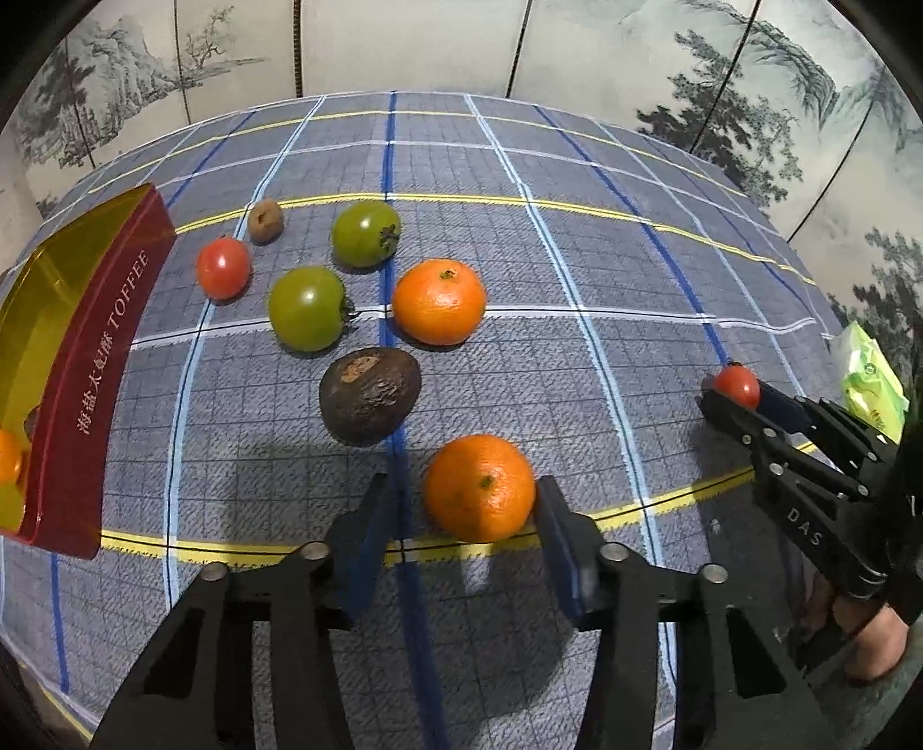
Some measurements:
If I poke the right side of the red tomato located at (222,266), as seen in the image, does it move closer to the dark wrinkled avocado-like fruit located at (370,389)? No.
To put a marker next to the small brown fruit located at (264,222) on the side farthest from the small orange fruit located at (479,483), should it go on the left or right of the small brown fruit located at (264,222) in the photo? Left.
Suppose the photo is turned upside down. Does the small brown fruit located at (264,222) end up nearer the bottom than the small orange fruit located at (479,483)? Yes.
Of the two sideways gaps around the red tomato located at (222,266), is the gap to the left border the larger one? No.
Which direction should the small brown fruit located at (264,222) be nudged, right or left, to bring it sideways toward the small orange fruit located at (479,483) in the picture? Right.
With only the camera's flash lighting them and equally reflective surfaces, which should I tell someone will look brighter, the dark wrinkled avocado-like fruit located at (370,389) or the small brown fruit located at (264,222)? The dark wrinkled avocado-like fruit.
